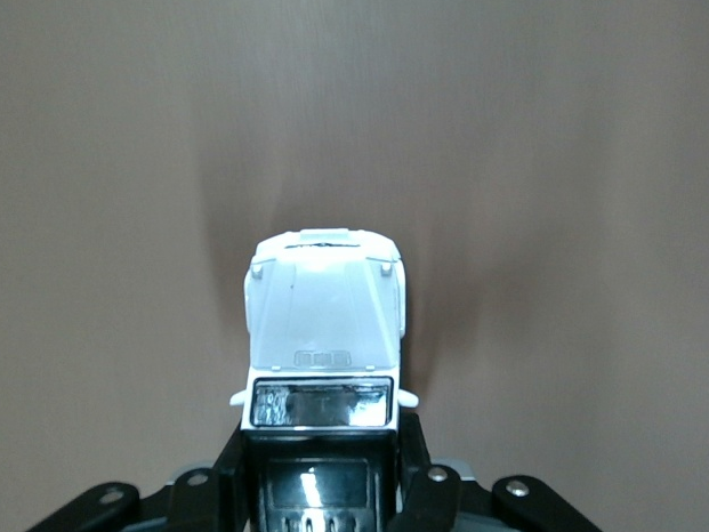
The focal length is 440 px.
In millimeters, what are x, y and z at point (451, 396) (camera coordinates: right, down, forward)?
(37, 49, 166)

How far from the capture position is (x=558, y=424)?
0.547 feet

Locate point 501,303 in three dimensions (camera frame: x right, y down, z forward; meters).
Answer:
(0.053, 0.013, 0.159)

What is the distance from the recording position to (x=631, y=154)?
0.481 ft

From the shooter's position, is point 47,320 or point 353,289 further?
point 47,320

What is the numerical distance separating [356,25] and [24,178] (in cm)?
12.8

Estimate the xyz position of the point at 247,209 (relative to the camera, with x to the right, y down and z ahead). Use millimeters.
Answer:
(-38, -20, 156)

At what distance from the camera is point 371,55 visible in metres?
0.144

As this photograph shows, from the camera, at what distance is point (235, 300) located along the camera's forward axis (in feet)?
0.534

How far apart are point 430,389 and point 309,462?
0.198 ft

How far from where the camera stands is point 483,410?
0.547ft

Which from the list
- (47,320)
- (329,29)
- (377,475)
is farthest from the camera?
(47,320)

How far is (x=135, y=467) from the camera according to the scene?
178 mm

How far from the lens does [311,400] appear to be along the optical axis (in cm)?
12.8

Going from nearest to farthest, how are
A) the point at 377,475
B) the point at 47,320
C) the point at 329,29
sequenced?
the point at 377,475, the point at 329,29, the point at 47,320

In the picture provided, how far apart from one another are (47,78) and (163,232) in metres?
0.063

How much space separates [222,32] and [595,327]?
6.47 inches

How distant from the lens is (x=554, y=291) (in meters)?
0.157

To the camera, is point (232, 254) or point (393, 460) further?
point (232, 254)

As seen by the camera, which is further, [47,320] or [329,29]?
[47,320]

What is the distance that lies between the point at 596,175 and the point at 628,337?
0.060 m

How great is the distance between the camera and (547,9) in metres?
0.139

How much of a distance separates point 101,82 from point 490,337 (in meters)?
0.162
